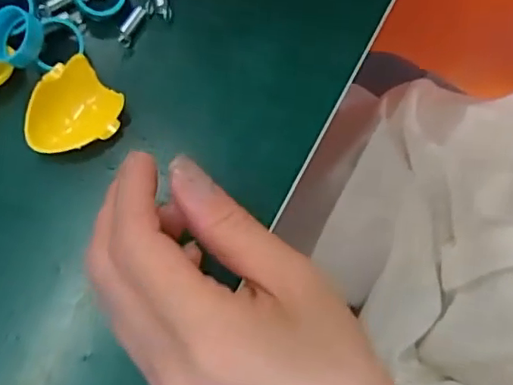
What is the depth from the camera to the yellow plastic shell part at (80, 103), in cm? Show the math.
Edge pixels: (28, 103), (124, 103)
Actual size across the view ≈ 4.4 cm
Apparent size = 124 - 28 = 96 px
Focal length ≈ 580 px
Distance = focal length * actual size / apparent size = 580 * 4.4 / 96 = 26.6 cm
